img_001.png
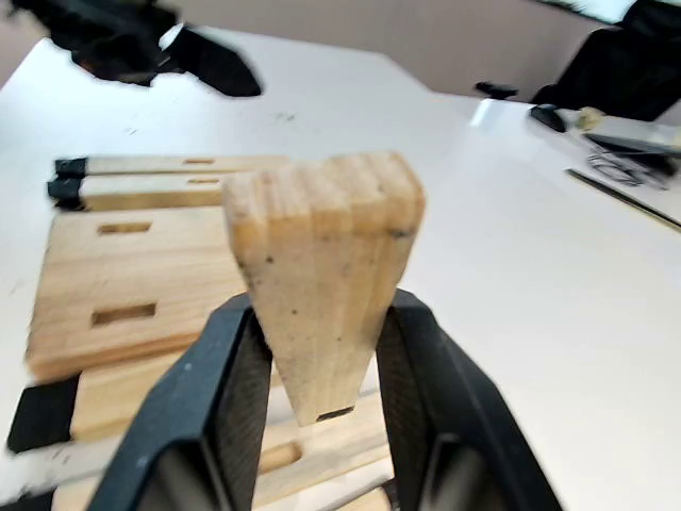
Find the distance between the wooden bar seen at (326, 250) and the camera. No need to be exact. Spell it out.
six centimetres

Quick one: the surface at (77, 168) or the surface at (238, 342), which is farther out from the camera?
the surface at (77, 168)

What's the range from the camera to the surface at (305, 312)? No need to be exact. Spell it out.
seven centimetres

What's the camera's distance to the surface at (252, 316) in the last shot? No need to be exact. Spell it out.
eight centimetres

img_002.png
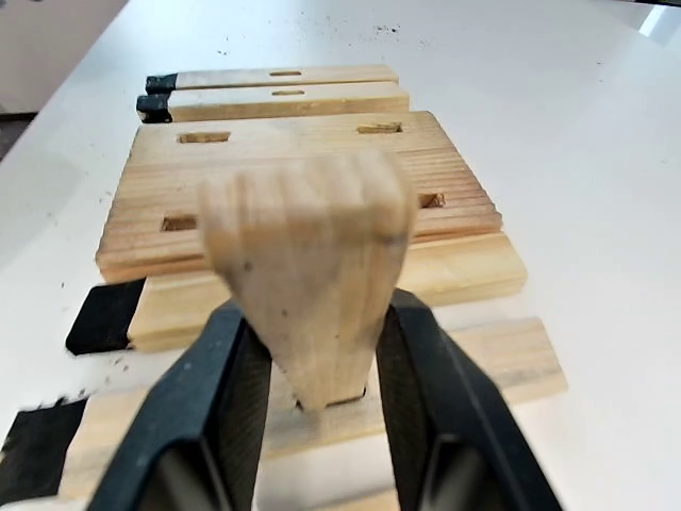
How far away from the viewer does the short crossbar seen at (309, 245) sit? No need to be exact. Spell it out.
six centimetres

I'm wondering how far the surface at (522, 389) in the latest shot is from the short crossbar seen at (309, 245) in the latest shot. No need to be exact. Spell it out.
twelve centimetres

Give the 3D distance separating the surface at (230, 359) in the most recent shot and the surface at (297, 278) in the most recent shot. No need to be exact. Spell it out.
two centimetres

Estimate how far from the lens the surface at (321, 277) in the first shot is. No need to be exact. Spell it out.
six centimetres

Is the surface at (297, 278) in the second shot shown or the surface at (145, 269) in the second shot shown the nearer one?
the surface at (297, 278) in the second shot shown

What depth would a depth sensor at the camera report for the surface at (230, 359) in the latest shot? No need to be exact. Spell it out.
six centimetres

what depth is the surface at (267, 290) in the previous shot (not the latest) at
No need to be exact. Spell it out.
six centimetres

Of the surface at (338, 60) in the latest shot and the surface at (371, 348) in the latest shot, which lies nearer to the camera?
the surface at (371, 348) in the latest shot

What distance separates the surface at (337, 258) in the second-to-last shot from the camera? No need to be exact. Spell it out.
six centimetres

